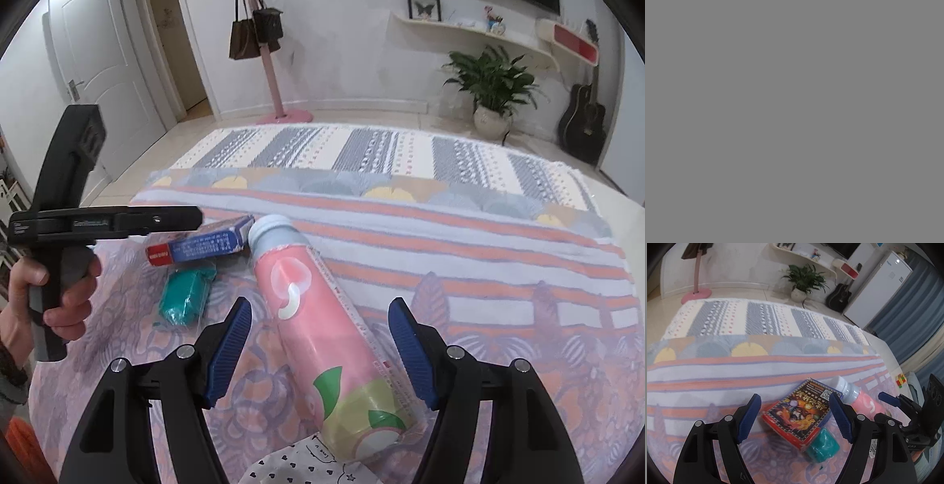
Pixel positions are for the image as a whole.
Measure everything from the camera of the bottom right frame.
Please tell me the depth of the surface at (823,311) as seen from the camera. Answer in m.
Roughly 1.521 m.
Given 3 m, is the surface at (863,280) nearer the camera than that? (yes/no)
Yes.
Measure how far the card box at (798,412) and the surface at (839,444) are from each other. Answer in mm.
Roughly 103 mm.
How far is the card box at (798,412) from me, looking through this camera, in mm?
Roughly 115 mm.
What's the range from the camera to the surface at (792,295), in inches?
Roughly 47.4 in.
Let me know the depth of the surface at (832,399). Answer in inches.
Roughly 4.2 in.
